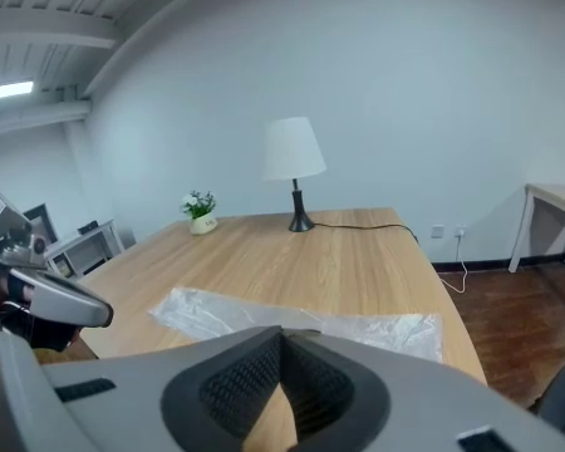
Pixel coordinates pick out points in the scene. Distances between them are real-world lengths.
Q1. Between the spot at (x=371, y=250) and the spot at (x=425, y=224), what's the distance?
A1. It comes to 100.5 centimetres.

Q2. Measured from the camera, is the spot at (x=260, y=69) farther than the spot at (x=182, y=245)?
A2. Yes.

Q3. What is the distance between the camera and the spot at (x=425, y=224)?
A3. It's 111.1 centimetres away.

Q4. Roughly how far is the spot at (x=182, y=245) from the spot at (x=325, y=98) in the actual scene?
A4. Estimated: 114.6 centimetres.

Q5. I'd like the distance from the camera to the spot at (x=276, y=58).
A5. Roughly 101.7 centimetres.

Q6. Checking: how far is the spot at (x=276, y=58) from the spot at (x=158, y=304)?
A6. I'd say 146.1 centimetres.

